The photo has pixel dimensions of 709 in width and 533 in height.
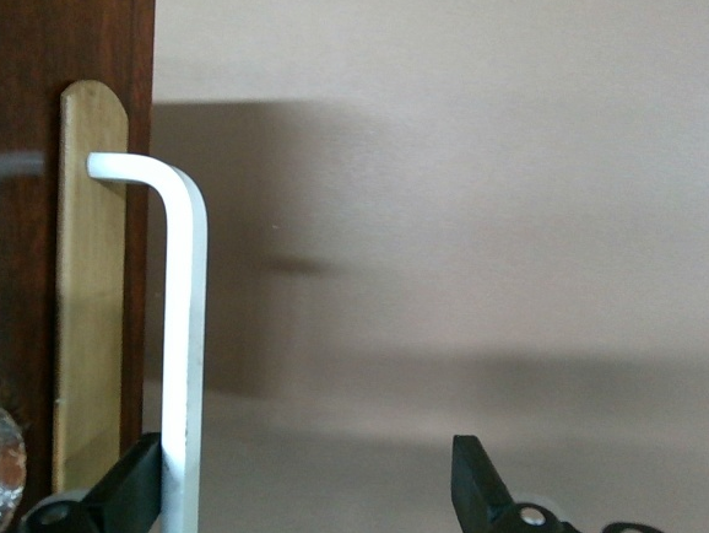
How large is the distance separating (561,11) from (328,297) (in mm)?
199

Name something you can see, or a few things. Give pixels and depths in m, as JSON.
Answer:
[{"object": "white handle", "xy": [180, 346], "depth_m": 0.133}]

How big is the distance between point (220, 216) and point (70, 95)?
0.148 metres

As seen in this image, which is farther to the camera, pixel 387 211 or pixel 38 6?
pixel 387 211

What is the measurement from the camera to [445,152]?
0.863 feet

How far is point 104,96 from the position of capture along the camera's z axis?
15.0 cm

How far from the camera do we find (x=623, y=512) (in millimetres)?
259

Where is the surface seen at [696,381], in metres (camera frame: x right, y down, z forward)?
(0.179, 0.060, 0.251)

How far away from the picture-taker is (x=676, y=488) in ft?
0.836

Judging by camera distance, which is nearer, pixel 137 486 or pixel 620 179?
pixel 137 486

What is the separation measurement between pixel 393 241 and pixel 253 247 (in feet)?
0.271

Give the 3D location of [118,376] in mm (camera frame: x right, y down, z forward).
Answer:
(-80, 37, 159)

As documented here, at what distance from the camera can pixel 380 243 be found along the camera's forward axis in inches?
10.64

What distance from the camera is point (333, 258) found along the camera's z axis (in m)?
0.275

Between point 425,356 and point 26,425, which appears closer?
point 26,425

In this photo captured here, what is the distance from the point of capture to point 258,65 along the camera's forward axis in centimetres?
27.5

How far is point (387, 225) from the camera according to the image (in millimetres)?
269

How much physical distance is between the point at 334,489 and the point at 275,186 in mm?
182
